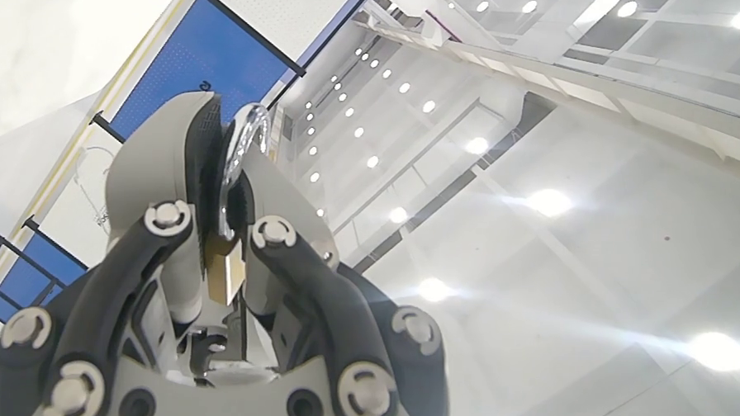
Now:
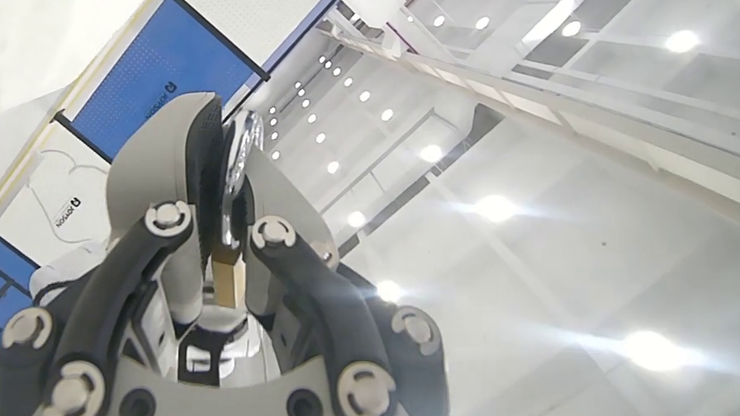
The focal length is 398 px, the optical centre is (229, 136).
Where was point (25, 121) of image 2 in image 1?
[64, 124]
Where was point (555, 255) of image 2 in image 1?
[614, 251]
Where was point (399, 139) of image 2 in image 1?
[442, 132]
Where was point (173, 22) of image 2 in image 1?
[206, 20]
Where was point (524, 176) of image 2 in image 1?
[579, 168]
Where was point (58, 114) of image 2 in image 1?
[96, 116]
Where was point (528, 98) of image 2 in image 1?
[581, 85]
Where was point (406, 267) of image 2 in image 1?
[452, 265]
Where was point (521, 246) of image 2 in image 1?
[577, 242]
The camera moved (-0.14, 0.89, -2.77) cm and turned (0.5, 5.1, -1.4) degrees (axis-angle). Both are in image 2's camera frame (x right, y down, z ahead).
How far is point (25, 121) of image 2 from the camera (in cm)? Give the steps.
In image 1: (64, 124)
Lens distortion: small
With the camera's turn undone = (64, 124) rotated by (-0.5, -5.1, 1.4) degrees = (21, 122)
Disparity in x = 21 - 25 = -4 px, too small to triangulate
Estimated depth ≈ 307.8 cm
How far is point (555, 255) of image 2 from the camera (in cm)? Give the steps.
In image 1: (614, 251)
Lens distortion: too large to triangulate
Estimated depth ≈ 590.9 cm
